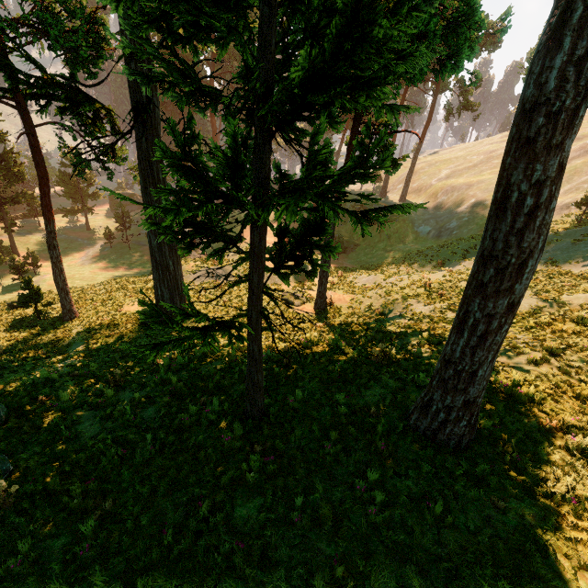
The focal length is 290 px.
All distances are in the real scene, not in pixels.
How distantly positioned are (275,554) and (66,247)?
195 ft

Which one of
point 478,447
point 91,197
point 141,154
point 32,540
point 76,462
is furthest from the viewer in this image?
point 91,197

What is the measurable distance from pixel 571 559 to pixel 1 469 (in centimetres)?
1050

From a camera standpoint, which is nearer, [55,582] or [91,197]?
[55,582]

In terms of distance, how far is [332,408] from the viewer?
7664 millimetres

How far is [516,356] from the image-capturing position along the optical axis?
31.0 ft

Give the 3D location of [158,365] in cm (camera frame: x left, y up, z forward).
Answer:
(582, -306, 1262)

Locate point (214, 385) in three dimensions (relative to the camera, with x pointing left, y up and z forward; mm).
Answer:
(2562, -2947, 9477)

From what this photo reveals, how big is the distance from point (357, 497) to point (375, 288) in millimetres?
17023

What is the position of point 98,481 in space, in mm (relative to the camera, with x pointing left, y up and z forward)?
(3881, -3735, 5844)

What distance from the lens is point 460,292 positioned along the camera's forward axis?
16.1 meters

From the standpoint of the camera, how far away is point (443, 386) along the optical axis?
5.97 metres

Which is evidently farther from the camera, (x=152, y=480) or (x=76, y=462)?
(x=76, y=462)

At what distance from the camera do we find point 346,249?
41.3 m

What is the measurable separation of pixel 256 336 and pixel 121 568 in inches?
165

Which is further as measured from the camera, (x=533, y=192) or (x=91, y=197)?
(x=91, y=197)

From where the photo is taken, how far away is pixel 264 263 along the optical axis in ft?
19.5

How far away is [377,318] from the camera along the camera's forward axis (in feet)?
52.5

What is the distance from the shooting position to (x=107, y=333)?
712 inches

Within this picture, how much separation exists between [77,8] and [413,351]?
2306 cm

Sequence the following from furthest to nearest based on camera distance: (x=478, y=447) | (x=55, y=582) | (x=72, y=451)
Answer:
(x=72, y=451) > (x=478, y=447) > (x=55, y=582)

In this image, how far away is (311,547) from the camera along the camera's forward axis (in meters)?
4.59

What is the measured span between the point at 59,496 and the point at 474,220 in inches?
1736
